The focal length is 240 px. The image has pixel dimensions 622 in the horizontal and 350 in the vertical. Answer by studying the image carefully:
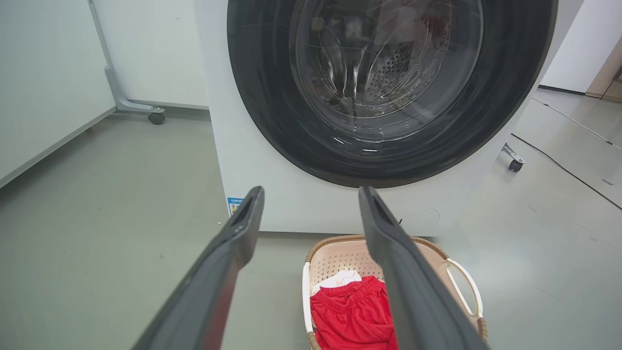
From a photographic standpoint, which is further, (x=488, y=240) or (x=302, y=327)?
(x=488, y=240)

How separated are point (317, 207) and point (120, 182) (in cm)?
70.6

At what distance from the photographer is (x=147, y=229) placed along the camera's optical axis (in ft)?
2.17

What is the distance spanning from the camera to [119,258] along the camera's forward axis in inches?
22.88

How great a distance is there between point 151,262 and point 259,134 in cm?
43.6

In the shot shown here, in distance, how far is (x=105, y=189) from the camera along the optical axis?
0.76 m

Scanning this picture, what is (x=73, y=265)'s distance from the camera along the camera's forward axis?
0.55 metres

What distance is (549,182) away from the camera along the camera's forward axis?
113.3cm

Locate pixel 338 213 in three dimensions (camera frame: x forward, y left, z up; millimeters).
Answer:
(608, -72, -67)

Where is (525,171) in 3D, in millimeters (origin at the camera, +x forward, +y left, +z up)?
(1175, -1113, 83)

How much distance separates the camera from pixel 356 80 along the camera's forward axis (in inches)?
17.72

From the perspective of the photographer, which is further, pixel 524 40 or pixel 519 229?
pixel 519 229

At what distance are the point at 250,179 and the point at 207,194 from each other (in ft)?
1.11

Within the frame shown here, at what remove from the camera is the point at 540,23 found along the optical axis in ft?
1.06

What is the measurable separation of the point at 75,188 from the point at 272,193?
2.329 ft

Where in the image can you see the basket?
(339, 258)

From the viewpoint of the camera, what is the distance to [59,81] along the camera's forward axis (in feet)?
2.64

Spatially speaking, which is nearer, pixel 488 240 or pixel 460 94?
pixel 460 94
